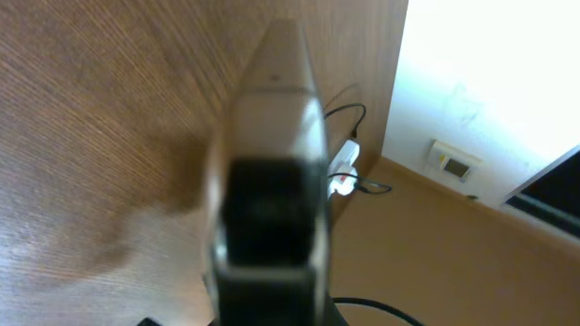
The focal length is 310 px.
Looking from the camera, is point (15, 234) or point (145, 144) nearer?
point (15, 234)

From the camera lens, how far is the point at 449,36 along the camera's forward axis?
0.55 m

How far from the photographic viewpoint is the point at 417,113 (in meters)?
0.77

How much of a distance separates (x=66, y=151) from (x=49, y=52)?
0.196 ft

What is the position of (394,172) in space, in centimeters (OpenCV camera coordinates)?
(35.2, 3.4, 103.2)

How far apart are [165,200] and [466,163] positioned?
2.612ft

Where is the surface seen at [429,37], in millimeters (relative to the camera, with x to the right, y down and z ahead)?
(265, -240, 578)

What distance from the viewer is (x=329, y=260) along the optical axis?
960mm

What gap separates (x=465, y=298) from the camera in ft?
2.69

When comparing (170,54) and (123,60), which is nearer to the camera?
(123,60)

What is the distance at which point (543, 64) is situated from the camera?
0.49m

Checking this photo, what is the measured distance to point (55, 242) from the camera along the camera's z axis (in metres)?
0.21

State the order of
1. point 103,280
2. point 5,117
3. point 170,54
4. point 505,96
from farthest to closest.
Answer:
1. point 505,96
2. point 103,280
3. point 170,54
4. point 5,117

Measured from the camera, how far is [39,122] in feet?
0.55

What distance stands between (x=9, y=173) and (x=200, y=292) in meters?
0.32

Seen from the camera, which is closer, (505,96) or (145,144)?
(145,144)

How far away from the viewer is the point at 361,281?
35.72 inches

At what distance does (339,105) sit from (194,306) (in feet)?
1.27

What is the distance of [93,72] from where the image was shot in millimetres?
178

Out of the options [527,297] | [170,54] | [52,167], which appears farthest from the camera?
[527,297]

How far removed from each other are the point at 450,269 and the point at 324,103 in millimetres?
691

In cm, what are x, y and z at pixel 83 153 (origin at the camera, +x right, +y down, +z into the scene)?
(-13.4, -0.6, 19.5)

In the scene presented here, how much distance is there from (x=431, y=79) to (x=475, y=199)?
18.50 inches
